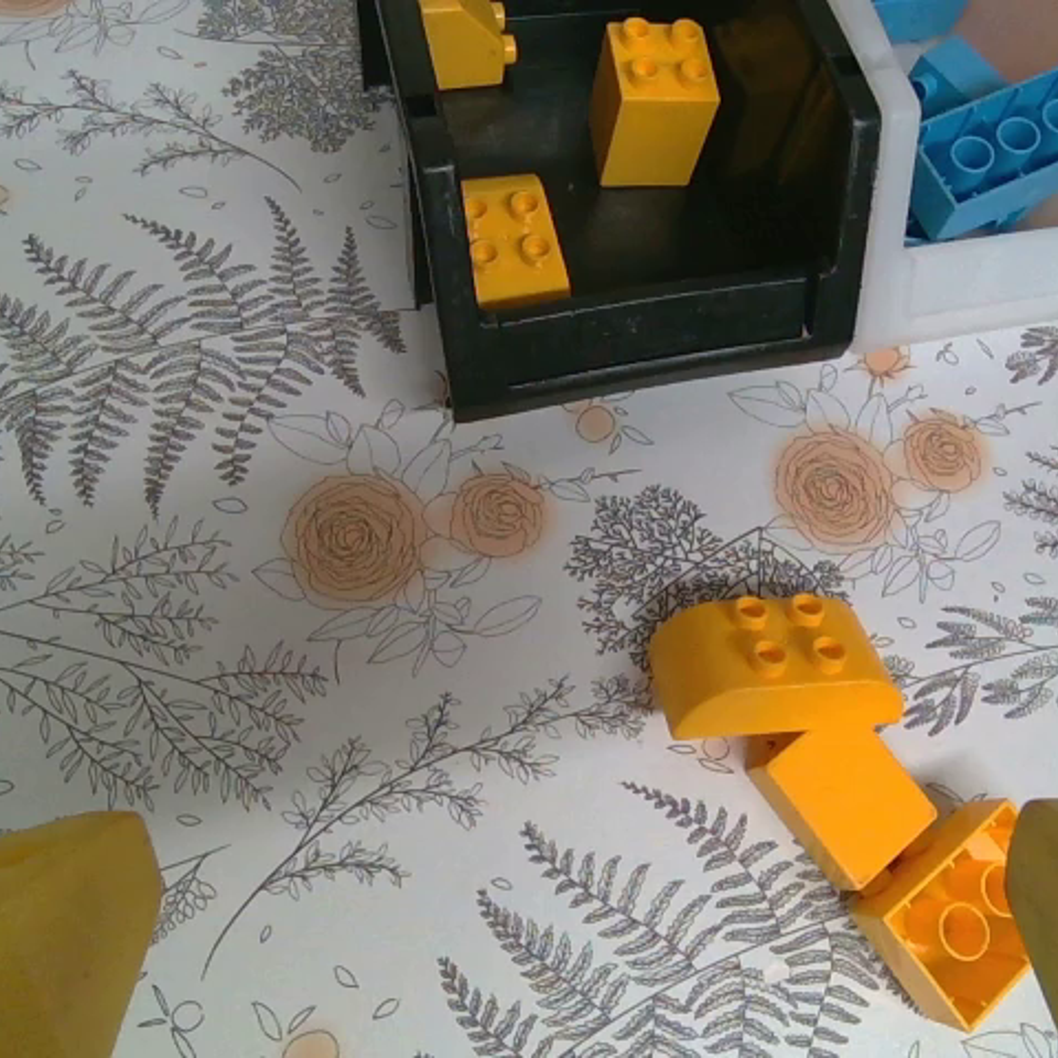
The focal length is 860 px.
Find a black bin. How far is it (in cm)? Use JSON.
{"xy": [644, 364], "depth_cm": 23.7}
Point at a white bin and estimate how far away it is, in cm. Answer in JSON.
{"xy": [1021, 276], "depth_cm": 26.0}
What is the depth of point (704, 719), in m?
0.22
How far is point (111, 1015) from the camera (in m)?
0.09
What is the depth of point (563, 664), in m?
0.24
